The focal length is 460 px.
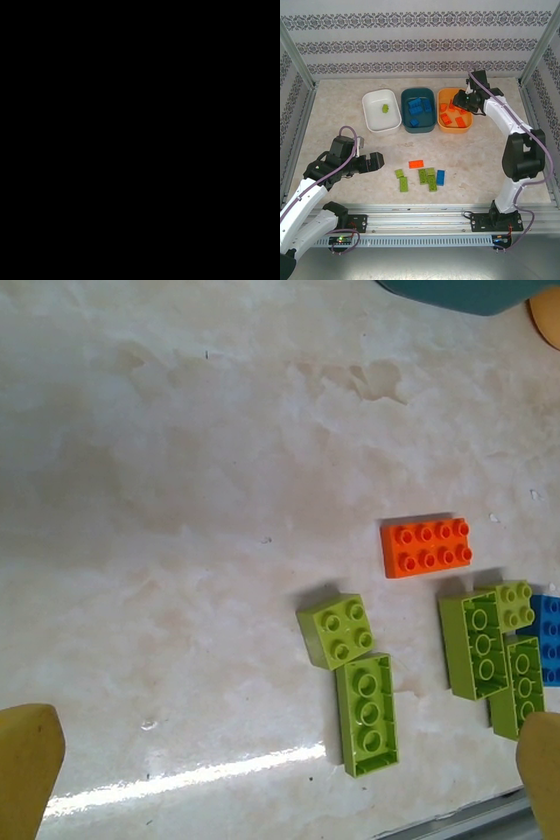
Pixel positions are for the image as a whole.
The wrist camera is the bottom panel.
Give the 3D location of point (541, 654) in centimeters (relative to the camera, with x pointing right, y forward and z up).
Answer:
(18.1, 31.1, -6.5)

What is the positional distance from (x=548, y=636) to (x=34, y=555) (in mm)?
320

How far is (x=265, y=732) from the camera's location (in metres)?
0.240

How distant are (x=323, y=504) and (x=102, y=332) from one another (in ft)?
0.459

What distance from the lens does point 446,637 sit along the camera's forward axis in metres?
0.292

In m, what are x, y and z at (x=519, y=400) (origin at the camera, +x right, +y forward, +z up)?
(0.182, 0.344, 0.121)

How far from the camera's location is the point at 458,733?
0.300 meters

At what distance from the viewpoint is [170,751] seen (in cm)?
21.9

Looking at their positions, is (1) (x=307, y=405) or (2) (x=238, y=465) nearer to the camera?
(2) (x=238, y=465)

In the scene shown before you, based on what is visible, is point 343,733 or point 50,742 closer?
point 50,742

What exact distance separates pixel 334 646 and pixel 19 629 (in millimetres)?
146

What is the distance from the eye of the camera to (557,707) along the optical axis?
0.347 m

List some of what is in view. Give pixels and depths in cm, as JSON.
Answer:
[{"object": "orange lego", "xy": [426, 547], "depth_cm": 28.3}]

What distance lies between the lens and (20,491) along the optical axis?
197mm

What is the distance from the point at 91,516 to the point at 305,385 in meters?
0.138

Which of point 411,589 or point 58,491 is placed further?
point 411,589

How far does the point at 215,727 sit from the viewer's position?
22.9cm

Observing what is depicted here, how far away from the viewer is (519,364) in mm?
346
